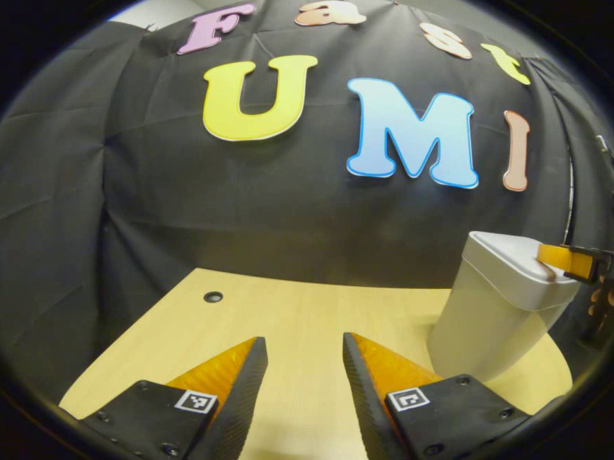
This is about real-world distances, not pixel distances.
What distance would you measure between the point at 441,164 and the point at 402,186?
0.141 meters

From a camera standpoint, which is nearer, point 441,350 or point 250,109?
point 441,350

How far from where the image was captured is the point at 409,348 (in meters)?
0.440

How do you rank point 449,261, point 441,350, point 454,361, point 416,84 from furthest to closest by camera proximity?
point 449,261 → point 416,84 → point 441,350 → point 454,361

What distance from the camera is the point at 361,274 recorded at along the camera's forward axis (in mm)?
672

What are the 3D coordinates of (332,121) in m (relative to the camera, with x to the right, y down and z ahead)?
(0.070, -0.334, 0.543)

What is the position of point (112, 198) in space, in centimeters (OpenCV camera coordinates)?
(-81.9, -16.2, 68.2)

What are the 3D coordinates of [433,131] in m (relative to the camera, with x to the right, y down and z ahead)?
(0.350, -0.316, 0.500)

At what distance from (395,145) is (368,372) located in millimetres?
595

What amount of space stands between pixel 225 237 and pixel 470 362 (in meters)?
0.737

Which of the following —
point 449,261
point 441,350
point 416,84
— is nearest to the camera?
point 441,350

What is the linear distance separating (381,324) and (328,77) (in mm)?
790

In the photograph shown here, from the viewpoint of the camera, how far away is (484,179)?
19.44 inches

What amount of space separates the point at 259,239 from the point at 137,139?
25.14 inches

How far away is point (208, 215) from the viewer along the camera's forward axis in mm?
662

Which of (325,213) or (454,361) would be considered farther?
(325,213)

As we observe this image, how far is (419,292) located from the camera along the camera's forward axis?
0.678 m

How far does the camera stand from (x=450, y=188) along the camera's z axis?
55.6 centimetres

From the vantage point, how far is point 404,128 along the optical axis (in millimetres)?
512

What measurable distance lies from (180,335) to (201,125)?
2.211ft

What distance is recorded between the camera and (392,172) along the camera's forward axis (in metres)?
0.557

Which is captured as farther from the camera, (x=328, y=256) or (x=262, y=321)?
(x=328, y=256)

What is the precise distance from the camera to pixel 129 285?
31.10 inches
